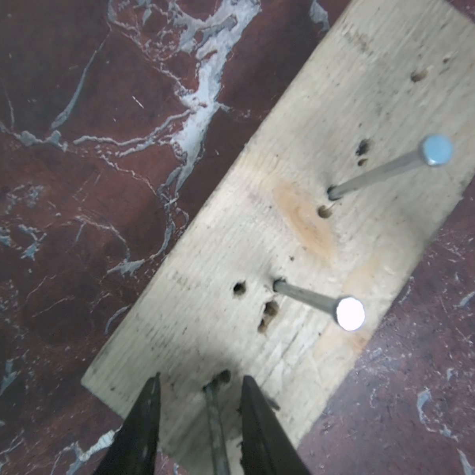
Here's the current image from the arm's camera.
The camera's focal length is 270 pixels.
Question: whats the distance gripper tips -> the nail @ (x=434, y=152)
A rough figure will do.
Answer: Approximately 9 cm

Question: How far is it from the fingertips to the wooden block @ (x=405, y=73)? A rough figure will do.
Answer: Approximately 14 cm

